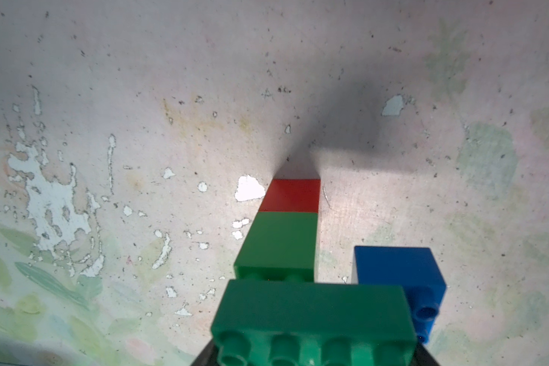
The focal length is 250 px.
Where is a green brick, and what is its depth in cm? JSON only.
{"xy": [294, 333], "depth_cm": 7.1}
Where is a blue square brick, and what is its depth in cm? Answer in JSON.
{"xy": [402, 266], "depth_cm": 9.4}
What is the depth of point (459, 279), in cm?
19.4
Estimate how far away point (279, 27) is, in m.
0.128
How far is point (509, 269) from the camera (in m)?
0.186
